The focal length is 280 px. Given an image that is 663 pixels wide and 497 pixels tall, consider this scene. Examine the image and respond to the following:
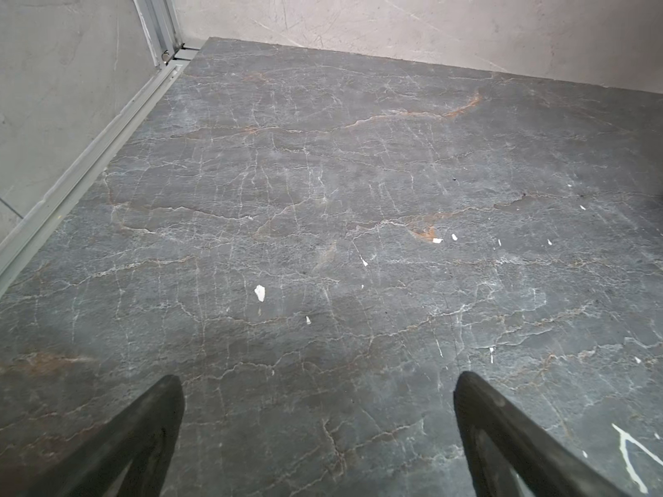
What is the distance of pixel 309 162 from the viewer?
0.238 m

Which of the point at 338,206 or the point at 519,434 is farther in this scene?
the point at 338,206

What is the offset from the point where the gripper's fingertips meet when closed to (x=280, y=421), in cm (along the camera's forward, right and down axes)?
(4.4, -2.1, 3.3)

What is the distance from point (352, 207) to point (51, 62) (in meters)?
0.302

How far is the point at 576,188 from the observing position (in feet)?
0.823

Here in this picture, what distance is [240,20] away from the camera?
35.5 cm

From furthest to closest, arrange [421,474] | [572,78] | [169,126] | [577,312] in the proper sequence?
1. [572,78]
2. [169,126]
3. [577,312]
4. [421,474]

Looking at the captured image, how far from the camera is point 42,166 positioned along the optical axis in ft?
0.800

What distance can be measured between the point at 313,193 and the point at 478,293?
5.25 inches

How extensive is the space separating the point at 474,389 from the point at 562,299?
14.9 cm

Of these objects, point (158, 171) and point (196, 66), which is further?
point (196, 66)

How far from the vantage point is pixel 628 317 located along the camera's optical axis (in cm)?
18.8

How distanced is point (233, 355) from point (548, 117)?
380 millimetres

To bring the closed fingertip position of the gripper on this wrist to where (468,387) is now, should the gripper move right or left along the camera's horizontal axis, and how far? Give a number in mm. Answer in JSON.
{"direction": "right", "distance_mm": 48}

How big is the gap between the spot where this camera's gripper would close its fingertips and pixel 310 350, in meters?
0.063

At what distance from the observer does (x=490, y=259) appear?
0.202 m

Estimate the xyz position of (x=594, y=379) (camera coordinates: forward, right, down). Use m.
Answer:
(0.166, 0.147, 0.068)

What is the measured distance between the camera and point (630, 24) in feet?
1.097

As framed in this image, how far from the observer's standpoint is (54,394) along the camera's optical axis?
0.135 metres

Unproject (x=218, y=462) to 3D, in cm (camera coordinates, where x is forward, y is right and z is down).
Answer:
(12.9, -5.2, 9.1)

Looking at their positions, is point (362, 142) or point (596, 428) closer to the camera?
point (596, 428)

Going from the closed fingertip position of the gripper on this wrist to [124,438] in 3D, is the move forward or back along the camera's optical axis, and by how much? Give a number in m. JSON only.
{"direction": "back", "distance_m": 0.026}

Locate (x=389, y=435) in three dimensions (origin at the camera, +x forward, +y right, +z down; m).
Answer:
(0.142, 0.028, 0.085)

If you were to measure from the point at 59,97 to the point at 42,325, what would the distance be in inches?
8.79

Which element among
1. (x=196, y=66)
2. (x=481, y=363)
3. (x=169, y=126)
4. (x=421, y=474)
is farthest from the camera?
(x=196, y=66)

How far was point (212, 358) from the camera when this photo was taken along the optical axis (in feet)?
0.497

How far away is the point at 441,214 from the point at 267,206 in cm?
13.5
